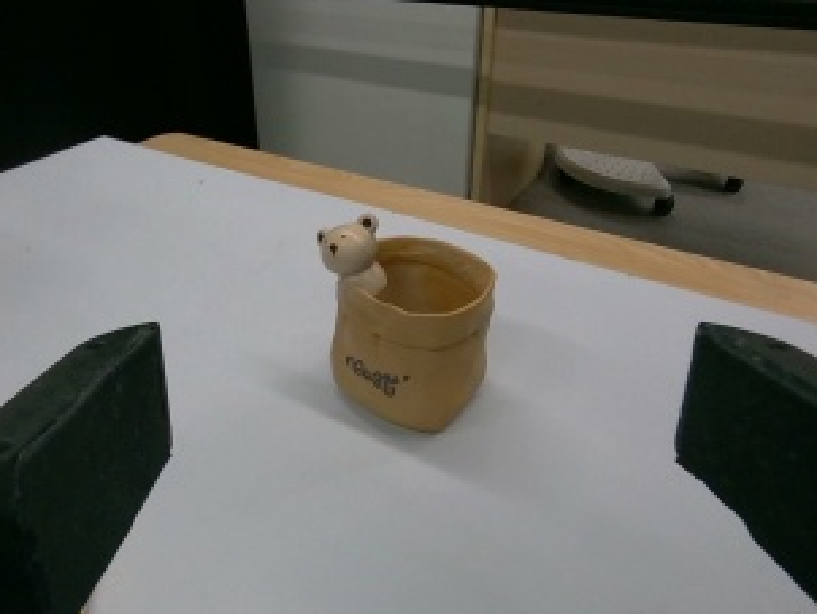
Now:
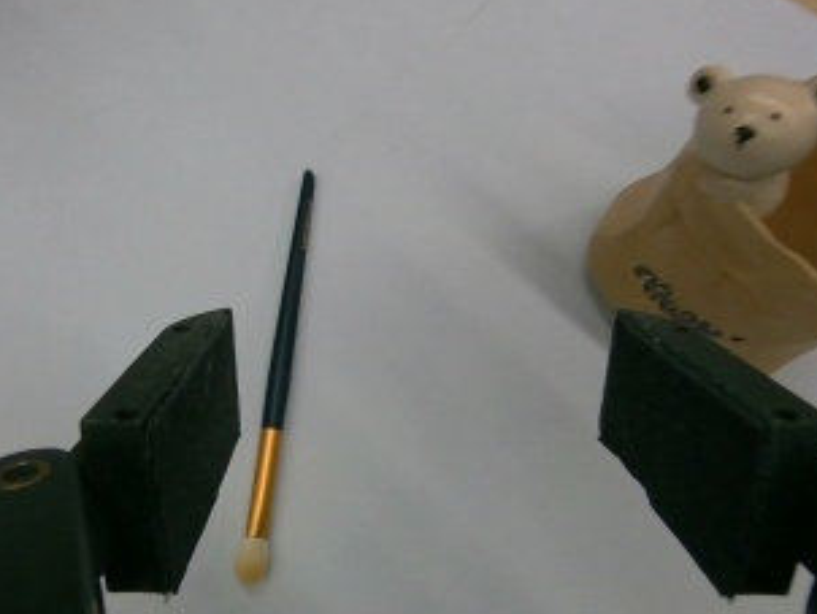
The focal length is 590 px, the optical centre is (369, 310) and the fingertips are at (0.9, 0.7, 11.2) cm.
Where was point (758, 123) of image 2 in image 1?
[337, 241]
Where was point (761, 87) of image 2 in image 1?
[340, 229]
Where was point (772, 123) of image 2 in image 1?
[342, 239]
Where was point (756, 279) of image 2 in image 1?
[386, 329]
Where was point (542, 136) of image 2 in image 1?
[304, 323]
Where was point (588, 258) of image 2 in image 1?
[333, 376]
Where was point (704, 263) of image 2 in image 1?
[363, 334]
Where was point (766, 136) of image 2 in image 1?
[342, 246]
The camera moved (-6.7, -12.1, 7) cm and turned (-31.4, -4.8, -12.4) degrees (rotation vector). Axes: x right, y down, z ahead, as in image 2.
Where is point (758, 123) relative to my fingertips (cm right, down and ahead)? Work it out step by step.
In image 1: (337, 241)
Lens distortion: small
Without the rotation = (337, 241) rotated by (31.4, 4.8, 12.4) degrees = (447, -150)
Parallax in x = 447 - 758 = -311 px
Pixels from centre = 447 - 369 = 78 px
Depth = (focal length × move right - pixels from centre × move ahead) / parallax = (590 × (-6.7) - 78 × 7) / (-311) = (-3953 - 546) / (-311) = -4499 / (-311) = 14.5 cm
Right of the camera ≈ 9.7 cm
Down from the camera ≈ -4.7 cm
From the fingertips = (right, down, depth) - fingertips = (9.7, -4.7, 14.5) - (0.9, 0.7, 11.2) = (8.8, -5.4, 3.3) cm
Between the fingers? no
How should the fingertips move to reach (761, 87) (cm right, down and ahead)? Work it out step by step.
In image 1: (340, 229)
Lens distortion: small
Without the rotation = (340, 229) rotated by (31.4, 4.8, 12.4) degrees = (455, -169)
Parallax in x = 455 - 761 = -306 px
Pixels from centre = 455 - 369 = 86 px
Depth = (focal length × move right - pixels from centre × move ahead) / parallax = (590 × (-6.7) - 86 × 7) / (-306) = (-3953 - 602) / (-306) = -4555 / (-306) = 14.9 cm
Right of the camera = (x - centre x) × depth / focal length = (761 - 369) × 14.9 / 590 = 9.9 cm
Down from the camera = (y - centre y) × depth / focal length = (87 - 310) × 14.9 / 590 = -5.6 cm
From the fingertips = (right, down, depth) - fingertips = (9.9, -5.6, 14.9) - (0.9, 0.7, 11.2) = (9.0, -6.3, 3.7) cm
Between the fingers? no
